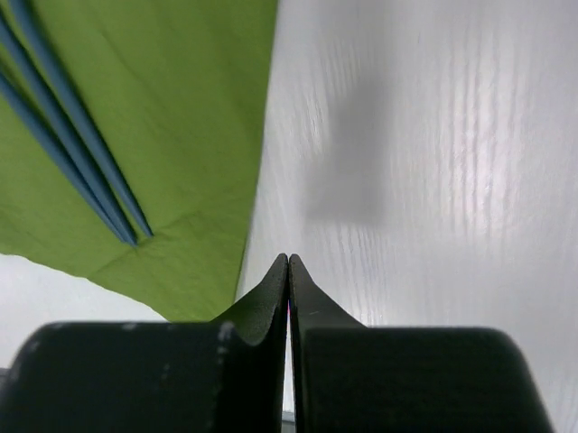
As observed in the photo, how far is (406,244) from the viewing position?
0.167m

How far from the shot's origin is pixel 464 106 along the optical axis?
0.443 feet

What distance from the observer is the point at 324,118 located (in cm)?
15.1

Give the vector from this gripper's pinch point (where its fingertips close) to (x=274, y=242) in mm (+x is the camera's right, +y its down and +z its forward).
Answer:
(-8, -3, 36)

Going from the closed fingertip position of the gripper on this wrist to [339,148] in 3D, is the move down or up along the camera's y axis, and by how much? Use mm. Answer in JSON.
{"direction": "up", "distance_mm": 46}

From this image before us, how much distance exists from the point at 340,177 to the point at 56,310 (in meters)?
0.240

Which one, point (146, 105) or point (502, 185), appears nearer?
point (502, 185)

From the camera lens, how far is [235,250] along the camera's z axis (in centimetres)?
19.4

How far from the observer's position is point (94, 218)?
208 millimetres

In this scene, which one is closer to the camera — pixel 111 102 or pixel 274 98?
pixel 274 98

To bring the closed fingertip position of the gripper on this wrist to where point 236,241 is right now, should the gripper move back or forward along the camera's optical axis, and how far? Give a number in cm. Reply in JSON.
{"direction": "forward", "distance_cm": 4.1}

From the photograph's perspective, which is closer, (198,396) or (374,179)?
(198,396)

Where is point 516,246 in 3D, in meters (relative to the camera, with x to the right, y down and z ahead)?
(0.099, 0.014, 0.154)

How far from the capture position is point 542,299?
16.2cm

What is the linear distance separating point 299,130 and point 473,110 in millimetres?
70

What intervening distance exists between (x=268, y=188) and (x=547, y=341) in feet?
0.512

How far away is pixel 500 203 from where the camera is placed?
0.483 ft

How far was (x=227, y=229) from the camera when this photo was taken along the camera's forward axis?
7.44 inches

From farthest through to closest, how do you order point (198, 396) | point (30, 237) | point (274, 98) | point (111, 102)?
point (30, 237), point (111, 102), point (274, 98), point (198, 396)

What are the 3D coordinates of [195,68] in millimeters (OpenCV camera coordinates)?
(-42, -65, 156)

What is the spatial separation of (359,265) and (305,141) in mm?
68

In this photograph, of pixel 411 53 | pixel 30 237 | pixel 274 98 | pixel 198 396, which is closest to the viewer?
pixel 198 396

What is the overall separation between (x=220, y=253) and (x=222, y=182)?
0.042m

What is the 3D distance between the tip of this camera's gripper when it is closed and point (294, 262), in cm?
1.7

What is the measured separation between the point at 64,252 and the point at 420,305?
219 millimetres

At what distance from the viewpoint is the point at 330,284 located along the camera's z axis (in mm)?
189

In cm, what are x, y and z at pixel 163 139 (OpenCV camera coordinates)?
(-6.4, -3.8, 17.6)
